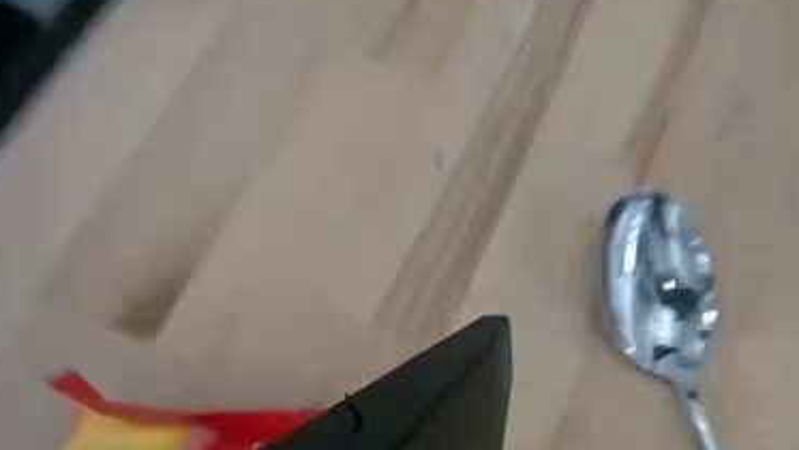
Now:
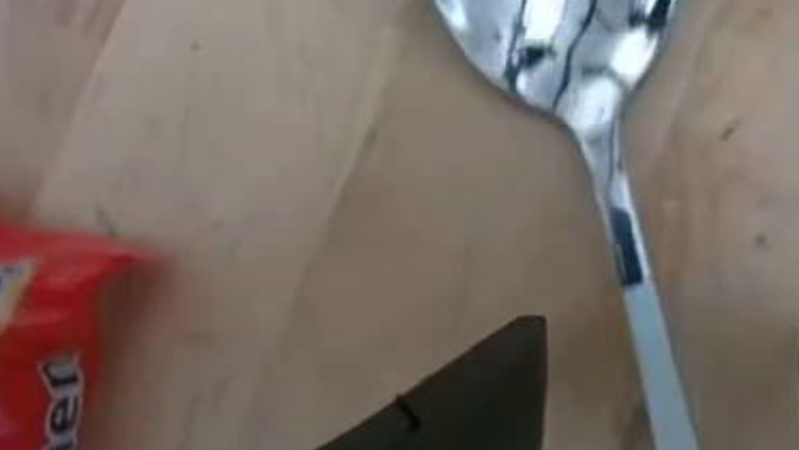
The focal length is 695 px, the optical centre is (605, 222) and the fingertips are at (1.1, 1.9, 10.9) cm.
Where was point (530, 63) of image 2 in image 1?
[661, 355]
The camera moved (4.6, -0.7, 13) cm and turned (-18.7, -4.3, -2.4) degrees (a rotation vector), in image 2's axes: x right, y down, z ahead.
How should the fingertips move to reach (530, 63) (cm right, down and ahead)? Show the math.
Match in image 1: (661, 355)
Lens distortion: small
Without the rotation = (661, 355) rotated by (18.7, 4.3, 2.4) degrees = (713, 129)
Disparity in x = 713 - 530 = 183 px
Pixels from centre = 713 - 605 = 108 px
Depth = (focal length * move right - pixels from centre * move ahead) / disparity = (695 * 4.6 - 108 * 13) / 183 = (3197 - 1404) / 183 = 1793 / 183 = 9.8 cm
Right of the camera = (x - centre x) * depth / focal length = (530 - 605) * 9.8 / 695 = -1.1 cm
Down from the camera = (y - centre y) * depth / focal length = (63 - 222) * 9.8 / 695 = -2.2 cm
Offset = (right, down, depth) - fingertips = (-1.1, -2.2, 9.8) - (1.1, 1.9, 10.9) = (-2.2, -4.1, -1.1) cm
Would closing now pinch that exact spot? no
